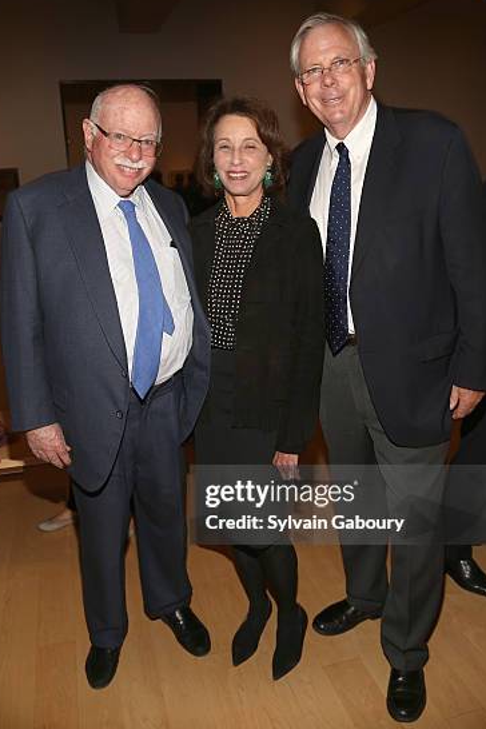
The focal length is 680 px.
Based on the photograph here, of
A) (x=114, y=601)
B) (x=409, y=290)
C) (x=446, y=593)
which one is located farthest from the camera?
(x=446, y=593)

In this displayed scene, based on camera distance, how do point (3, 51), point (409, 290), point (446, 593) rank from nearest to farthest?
1. point (409, 290)
2. point (446, 593)
3. point (3, 51)

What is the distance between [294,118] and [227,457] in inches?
269

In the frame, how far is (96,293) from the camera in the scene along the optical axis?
1984mm

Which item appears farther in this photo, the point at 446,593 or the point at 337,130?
the point at 446,593

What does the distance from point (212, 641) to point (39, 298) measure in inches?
57.8

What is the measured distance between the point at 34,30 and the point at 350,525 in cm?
693

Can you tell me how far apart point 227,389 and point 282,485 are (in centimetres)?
40

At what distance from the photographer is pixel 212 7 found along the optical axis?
7.67 metres

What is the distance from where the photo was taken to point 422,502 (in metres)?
2.14

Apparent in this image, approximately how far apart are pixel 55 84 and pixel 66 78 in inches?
5.5

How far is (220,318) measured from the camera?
2147mm

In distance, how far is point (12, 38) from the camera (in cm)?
736

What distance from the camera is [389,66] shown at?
8.19 m

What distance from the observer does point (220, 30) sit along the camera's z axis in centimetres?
774

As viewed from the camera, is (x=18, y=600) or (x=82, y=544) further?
(x=18, y=600)

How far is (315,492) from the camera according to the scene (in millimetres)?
3819

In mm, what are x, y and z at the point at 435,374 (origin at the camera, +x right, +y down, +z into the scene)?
(592, 31, 2088)

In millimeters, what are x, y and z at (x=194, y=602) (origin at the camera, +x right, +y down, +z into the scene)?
(-202, 991, 2837)

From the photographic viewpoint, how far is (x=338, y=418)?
233 centimetres

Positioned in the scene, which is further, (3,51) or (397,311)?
(3,51)

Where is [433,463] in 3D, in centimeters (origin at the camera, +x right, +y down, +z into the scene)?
(61, 32, 217)

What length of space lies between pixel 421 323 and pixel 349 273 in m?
0.26
